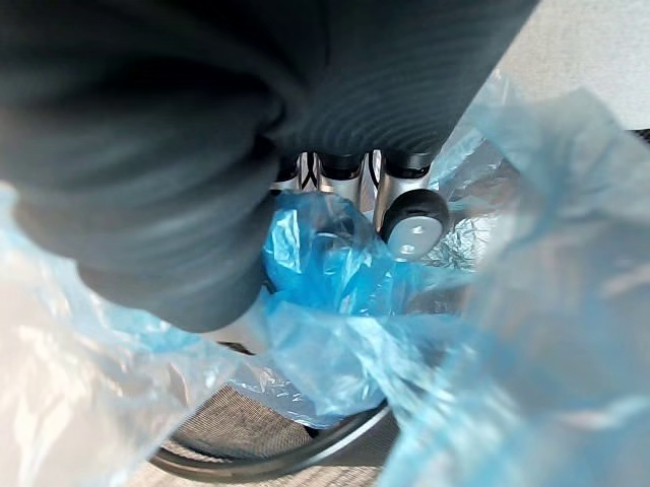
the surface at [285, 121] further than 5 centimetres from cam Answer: Yes
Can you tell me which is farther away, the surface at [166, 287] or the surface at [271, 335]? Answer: The surface at [271, 335]
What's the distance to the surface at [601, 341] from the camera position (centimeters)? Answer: Approx. 18.0 centimetres
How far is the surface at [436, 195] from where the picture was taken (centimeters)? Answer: Approx. 10.0 centimetres
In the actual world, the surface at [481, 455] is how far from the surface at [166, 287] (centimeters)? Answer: Approx. 17.7 centimetres
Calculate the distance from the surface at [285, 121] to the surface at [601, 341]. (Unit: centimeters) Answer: Approx. 22.5 centimetres
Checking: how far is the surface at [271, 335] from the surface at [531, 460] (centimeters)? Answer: Approx. 16.3 centimetres
